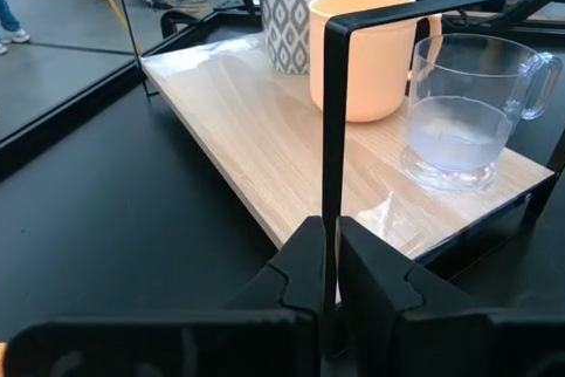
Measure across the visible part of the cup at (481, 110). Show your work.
Actual size ~ 10.2 cm
Edge pixels: (471, 189), (491, 38)
Apparent size = sqrt((491 - 471)**2 + (189 - 38)**2) = 152 px
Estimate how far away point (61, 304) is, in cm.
25.6
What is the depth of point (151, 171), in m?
0.374
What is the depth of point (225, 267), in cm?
27.6
